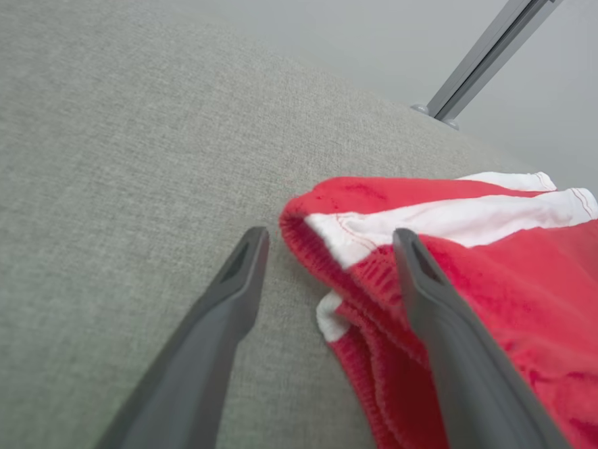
Input: Would you say point (143, 218) sits under 0.34 meters away from the camera? (yes/no)
Output: yes
Input: Which object lies further away from the lens, point (271, 1) or point (333, 331)?
Output: point (271, 1)
Input: What's the range from the camera to point (65, 266), in m? No need to be exact. Just the number.
Output: 0.12
